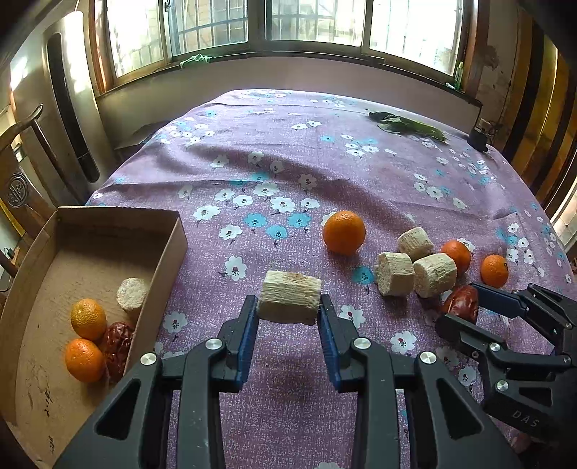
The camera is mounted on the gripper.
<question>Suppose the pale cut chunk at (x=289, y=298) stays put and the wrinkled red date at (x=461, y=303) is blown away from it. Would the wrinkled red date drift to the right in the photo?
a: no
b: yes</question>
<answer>b</answer>
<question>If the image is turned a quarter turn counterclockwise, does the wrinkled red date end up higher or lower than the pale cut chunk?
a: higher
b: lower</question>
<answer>a</answer>
